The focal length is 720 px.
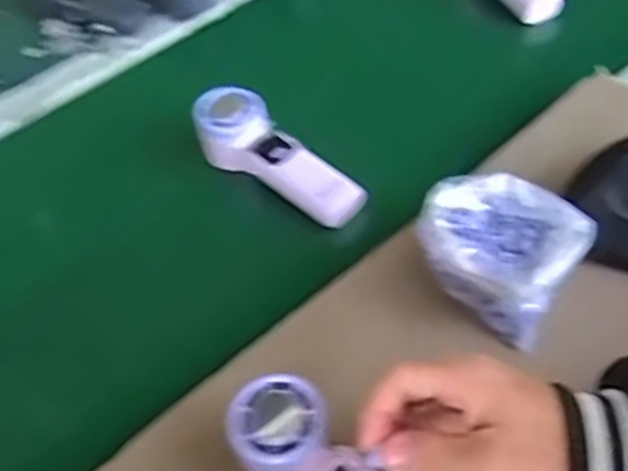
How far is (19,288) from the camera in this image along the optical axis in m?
0.63

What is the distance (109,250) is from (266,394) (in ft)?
0.87

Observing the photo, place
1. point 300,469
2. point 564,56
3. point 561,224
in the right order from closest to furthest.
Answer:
point 300,469, point 561,224, point 564,56

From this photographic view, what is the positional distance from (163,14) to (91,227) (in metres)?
0.29

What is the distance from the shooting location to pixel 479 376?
0.36 metres

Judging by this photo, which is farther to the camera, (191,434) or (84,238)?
(84,238)

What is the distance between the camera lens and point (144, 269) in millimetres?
629

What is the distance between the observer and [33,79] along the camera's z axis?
30.72 inches

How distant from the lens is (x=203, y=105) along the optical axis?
0.63 m

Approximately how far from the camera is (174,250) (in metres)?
0.63

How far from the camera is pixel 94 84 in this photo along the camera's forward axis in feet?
2.46

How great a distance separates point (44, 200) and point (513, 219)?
416 millimetres

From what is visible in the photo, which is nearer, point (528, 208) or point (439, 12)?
point (528, 208)

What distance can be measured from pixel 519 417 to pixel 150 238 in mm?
386

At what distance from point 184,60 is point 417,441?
54.2 cm

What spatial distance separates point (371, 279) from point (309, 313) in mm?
53

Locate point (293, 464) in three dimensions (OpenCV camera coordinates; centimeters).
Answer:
(-1.1, 13.2, 42.0)

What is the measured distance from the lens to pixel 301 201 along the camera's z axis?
607mm

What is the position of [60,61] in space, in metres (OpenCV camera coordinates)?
(-0.272, -0.188, 0.797)

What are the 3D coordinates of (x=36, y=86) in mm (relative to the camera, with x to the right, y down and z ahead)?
(-287, -155, 772)

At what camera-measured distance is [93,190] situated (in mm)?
664

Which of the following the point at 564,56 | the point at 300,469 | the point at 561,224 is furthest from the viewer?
the point at 564,56

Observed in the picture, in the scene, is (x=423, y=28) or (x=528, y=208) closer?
(x=528, y=208)
